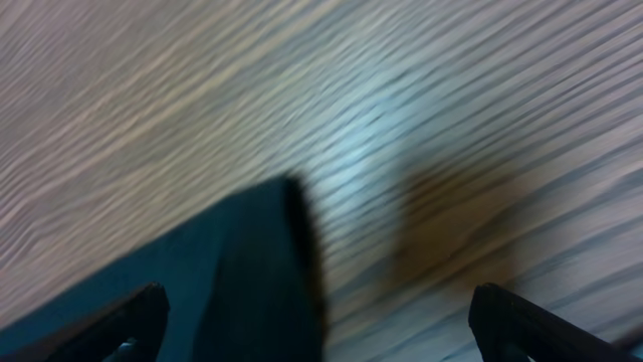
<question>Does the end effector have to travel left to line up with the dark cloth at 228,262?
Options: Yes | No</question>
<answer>Yes</answer>
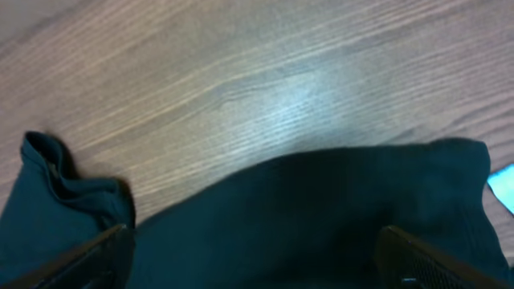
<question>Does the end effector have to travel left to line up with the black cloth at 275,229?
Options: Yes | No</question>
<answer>No</answer>
